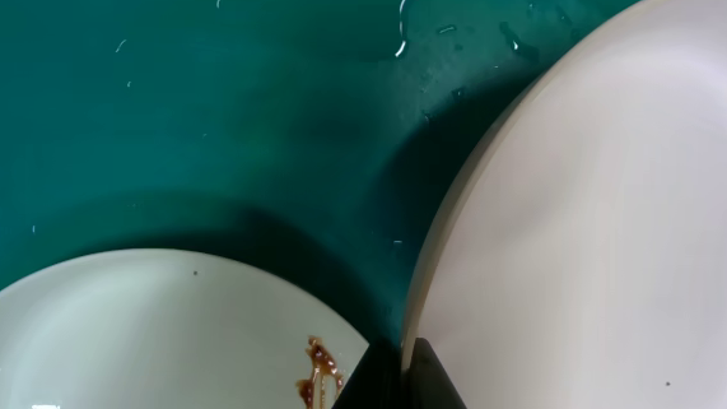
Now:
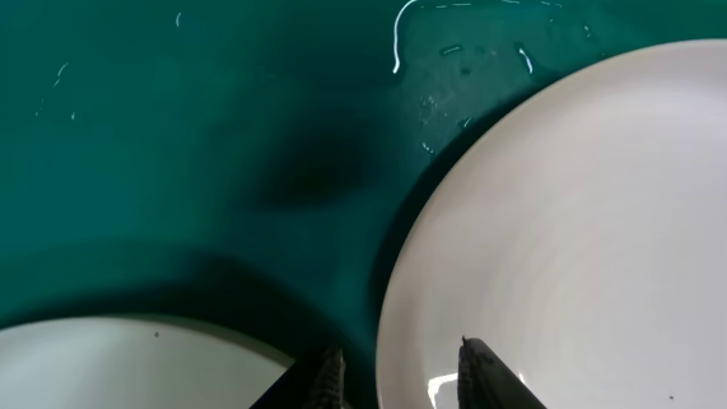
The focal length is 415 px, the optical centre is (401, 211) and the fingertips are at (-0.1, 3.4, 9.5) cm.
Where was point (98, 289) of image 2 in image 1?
[148, 231]
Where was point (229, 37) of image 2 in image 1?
[262, 18]
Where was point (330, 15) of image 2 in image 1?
[345, 0]
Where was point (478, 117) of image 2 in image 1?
[470, 87]
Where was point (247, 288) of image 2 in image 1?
[271, 233]
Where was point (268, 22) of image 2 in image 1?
[293, 6]
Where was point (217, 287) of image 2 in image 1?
[246, 232]
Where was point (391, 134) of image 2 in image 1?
[395, 100]
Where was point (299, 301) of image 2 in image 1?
[313, 242]
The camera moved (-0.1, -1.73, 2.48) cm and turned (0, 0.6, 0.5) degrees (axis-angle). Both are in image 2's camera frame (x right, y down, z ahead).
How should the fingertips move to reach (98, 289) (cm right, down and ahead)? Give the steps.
Same point in image 1: (148, 231)
Lens distortion: small
Corrected for the turn = (148, 231) rotated by (0, -0.6, -0.5) degrees = (142, 233)
Parallax in y = 233 - 289 = -56 px
Pixels from centre = 233 - 211 = 22 px
Depth = (focal length * move down - pixels from centre * move ahead) / parallax = (415 * (-1.73) - 22 * 2.48) / (-56) = (-717.95 - 54.56) / (-56) = -772.51 / (-56) = 13.8 cm
Right of the camera = (x - centre x) * depth / focal length = (98 - 401) * 13.8 / 415 = -10.1 cm
Down from the camera = (y - centre y) * depth / focal length = (289 - 211) * 13.8 / 415 = 2.6 cm
From the fingertips = (right, down, depth) - fingertips = (-10.1, 2.6, 13.8) - (-0.1, 3.4, 9.5) = (-10.0, -0.8, 4.3) cm
Between the fingers? no
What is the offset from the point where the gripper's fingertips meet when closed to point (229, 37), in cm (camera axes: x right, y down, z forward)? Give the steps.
Same point in image 1: (262, 18)
Lens distortion: small
Corrected for the turn = (262, 18) rotated by (0, -0.6, -0.5) degrees = (255, 19)
Parallax in x = 255 - 229 = 26 px
Pixels from centre = 255 - 401 = -146 px
Depth = (focal length * move right - pixels from centre * move ahead) / parallax = (415 * (-0.1) - (-146) * 2.48) / 26 = (-41.5 - (-362.08)) / 26 = 320.58 / 26 = 12.3 cm
Right of the camera = (x - centre x) * depth / focal length = (229 - 401) * 12.3 / 415 = -5.1 cm
Down from the camera = (y - centre y) * depth / focal length = (37 - 211) * 12.3 / 415 = -5.2 cm
From the fingertips = (right, down, depth) - fingertips = (-5.1, -5.2, 12.3) - (-0.1, 3.4, 9.5) = (-5.0, -8.6, 2.8) cm
Between the fingers? no
